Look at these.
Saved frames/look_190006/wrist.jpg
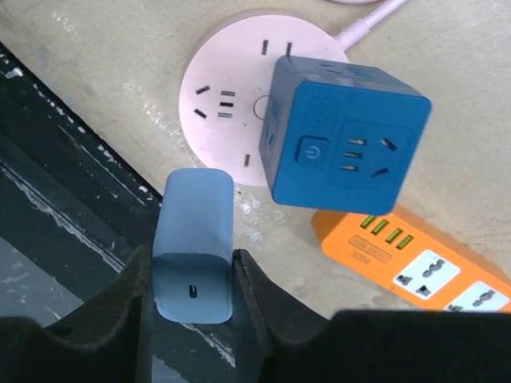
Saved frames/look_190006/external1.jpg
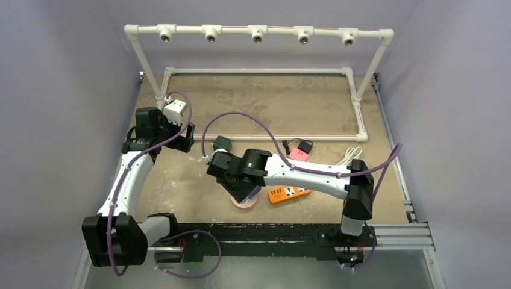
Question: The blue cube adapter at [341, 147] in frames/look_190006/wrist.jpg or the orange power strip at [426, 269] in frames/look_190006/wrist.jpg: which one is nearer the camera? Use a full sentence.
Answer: For the blue cube adapter at [341, 147] in frames/look_190006/wrist.jpg versus the orange power strip at [426, 269] in frames/look_190006/wrist.jpg, closer to the camera is the blue cube adapter.

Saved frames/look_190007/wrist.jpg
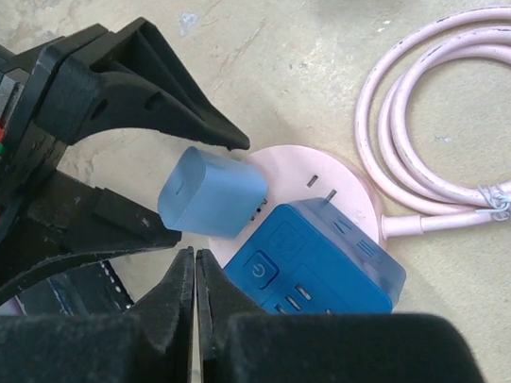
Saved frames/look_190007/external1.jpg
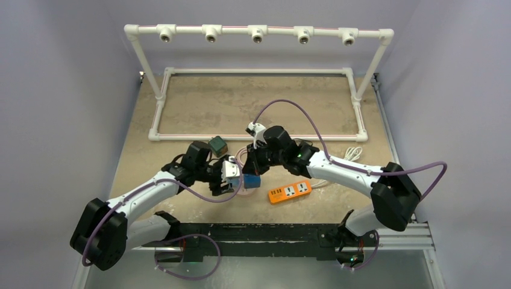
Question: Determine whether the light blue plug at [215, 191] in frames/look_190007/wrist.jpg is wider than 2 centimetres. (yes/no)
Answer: yes

